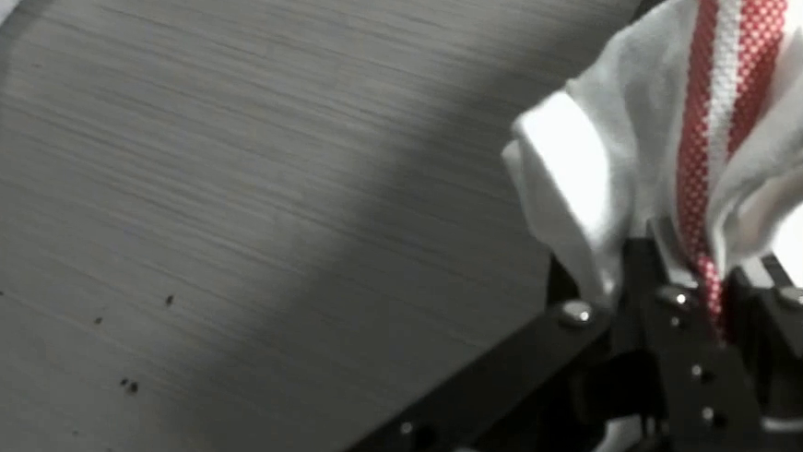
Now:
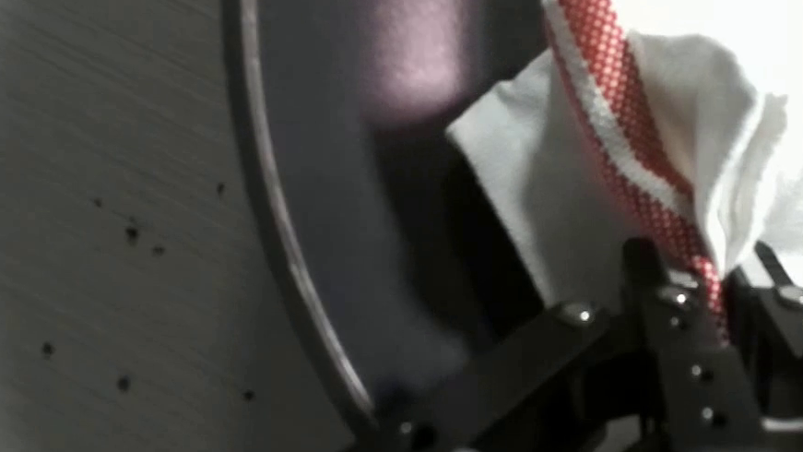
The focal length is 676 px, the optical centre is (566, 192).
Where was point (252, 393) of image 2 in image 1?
out of view
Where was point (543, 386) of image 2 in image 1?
on the gripper
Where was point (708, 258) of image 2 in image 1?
moved
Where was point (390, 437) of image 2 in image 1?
on the gripper
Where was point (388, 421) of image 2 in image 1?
on the gripper
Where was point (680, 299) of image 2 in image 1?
on the gripper
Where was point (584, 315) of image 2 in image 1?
on the gripper
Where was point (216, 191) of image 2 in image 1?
out of view
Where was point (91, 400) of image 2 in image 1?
out of view
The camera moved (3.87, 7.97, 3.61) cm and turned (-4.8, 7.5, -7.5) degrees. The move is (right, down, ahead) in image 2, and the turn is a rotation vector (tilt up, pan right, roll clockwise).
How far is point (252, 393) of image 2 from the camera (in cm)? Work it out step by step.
Same point in image 1: out of view, so can't triangulate
Depth ≈ 20.8 cm
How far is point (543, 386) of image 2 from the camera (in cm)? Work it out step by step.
Same point in image 1: it moves with the camera, so can't triangulate
Depth ≈ 10.1 cm
